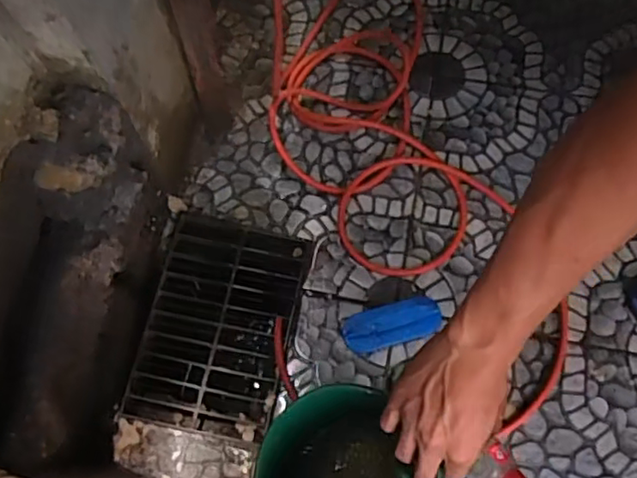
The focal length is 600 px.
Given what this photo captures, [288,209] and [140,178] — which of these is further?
[288,209]

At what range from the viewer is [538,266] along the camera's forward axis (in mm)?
422

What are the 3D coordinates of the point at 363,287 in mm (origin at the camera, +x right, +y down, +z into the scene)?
(65, 71, 872)

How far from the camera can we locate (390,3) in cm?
104.8

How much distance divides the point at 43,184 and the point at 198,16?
0.272 m

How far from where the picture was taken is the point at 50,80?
0.660m

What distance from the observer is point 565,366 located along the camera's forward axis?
0.814 metres

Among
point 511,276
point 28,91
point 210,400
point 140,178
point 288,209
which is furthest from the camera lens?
point 288,209

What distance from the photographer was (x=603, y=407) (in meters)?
0.792

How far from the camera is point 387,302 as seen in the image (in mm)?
861

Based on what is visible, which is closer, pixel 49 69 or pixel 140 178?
pixel 49 69

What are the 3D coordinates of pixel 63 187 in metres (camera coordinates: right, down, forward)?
(-0.286, -0.058, 0.674)

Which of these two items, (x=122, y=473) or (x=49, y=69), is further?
(x=122, y=473)

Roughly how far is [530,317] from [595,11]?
792 mm

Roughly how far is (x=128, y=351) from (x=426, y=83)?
64.1 centimetres

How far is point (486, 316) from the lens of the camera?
1.490ft

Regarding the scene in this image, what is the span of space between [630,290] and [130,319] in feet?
2.324

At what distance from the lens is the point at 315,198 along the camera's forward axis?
92.3 centimetres

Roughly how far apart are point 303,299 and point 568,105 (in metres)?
0.523

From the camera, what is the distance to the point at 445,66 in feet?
3.310

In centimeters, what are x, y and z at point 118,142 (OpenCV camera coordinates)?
(-23.3, -11.3, 69.9)

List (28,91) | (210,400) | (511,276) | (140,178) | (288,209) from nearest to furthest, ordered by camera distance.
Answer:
(511,276)
(28,91)
(140,178)
(210,400)
(288,209)

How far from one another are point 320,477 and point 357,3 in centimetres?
78.4
